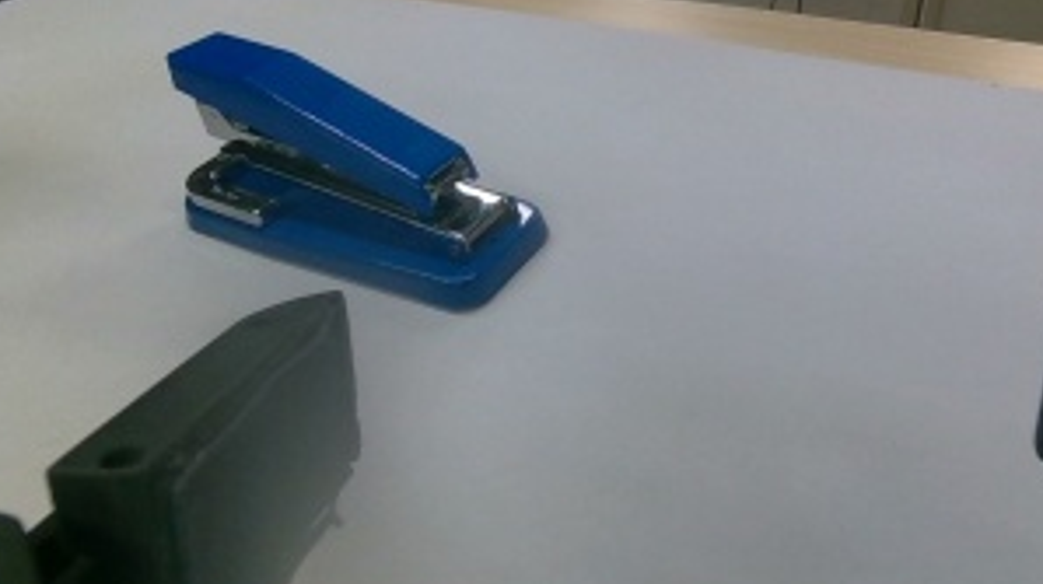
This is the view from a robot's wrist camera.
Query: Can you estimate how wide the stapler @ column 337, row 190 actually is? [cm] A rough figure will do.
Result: 6
